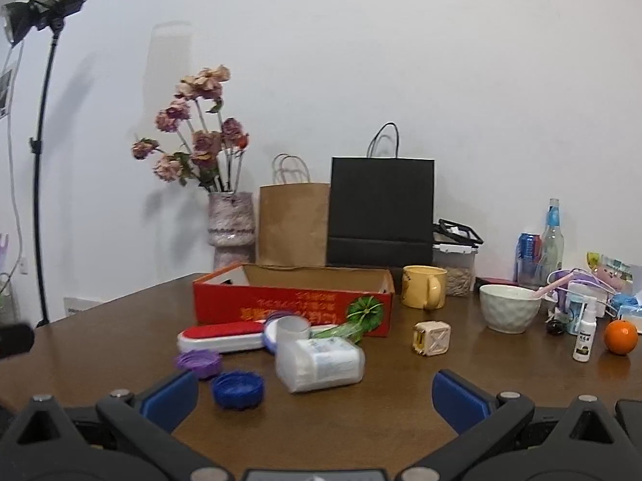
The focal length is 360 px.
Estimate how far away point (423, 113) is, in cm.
85.6
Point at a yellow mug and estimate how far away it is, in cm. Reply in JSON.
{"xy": [424, 284], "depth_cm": 70.5}
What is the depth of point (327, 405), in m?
0.353
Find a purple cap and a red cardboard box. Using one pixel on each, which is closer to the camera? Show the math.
Purple cap: at (204, 362), depth: about 39.6 cm
Red cardboard box: at (241, 290), depth: about 56.9 cm
Comparison: 39.6 < 56.9
Closer to the camera: purple cap
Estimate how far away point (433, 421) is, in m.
0.318
